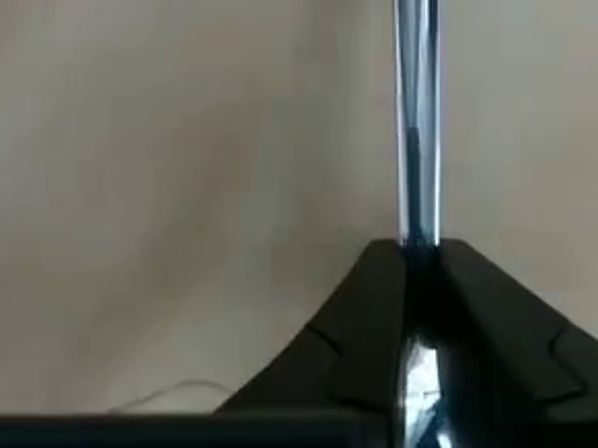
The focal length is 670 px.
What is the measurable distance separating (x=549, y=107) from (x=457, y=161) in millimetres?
19

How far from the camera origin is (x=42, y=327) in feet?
0.35

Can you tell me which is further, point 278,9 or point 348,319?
point 278,9

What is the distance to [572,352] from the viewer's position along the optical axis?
0.07 m

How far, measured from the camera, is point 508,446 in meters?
0.07

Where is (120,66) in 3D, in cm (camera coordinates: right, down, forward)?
(-2.8, -2.5, 10.5)

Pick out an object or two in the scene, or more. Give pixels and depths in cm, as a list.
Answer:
- metal utensil (418, 44): 10.7 cm

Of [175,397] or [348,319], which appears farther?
[175,397]

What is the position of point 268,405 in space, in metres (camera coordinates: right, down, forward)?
(-0.003, 0.016, 0.062)

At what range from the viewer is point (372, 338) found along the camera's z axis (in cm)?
7.4

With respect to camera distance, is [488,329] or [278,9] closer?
[488,329]

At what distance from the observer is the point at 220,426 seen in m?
0.04

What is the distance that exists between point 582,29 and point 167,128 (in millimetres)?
73

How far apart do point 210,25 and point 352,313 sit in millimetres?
53

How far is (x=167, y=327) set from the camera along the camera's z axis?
0.11 meters

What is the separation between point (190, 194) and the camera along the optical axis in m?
0.11

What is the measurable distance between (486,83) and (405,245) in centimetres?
3.1

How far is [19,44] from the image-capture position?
0.10m
